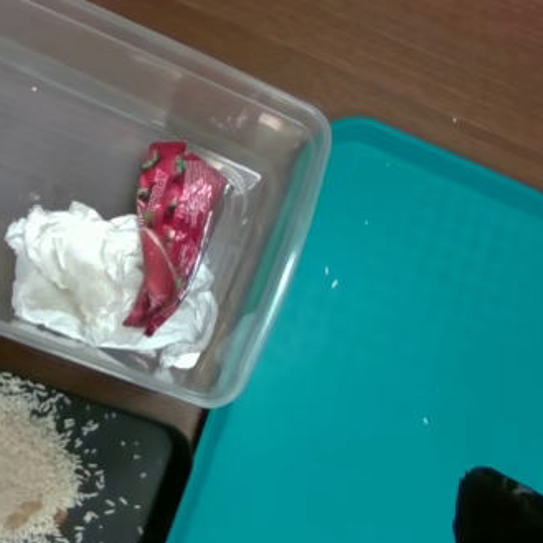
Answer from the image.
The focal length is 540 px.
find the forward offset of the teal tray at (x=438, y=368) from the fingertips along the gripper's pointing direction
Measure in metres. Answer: Approximately 0.282 metres
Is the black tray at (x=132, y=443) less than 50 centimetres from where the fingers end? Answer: Yes
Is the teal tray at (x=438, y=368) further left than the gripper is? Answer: No
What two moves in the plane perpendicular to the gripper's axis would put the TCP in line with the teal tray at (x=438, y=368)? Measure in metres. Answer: Right: 0.184 metres and down: 0.162 metres
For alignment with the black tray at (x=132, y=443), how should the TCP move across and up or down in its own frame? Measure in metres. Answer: Left: 0.050 metres and down: 0.189 metres
